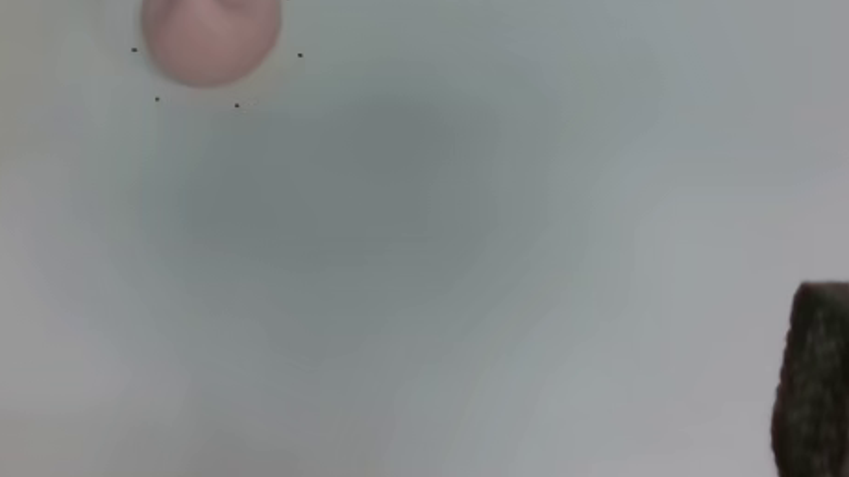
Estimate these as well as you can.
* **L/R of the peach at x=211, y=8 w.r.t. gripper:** left
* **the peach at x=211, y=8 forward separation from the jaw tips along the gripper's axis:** 35.0 cm
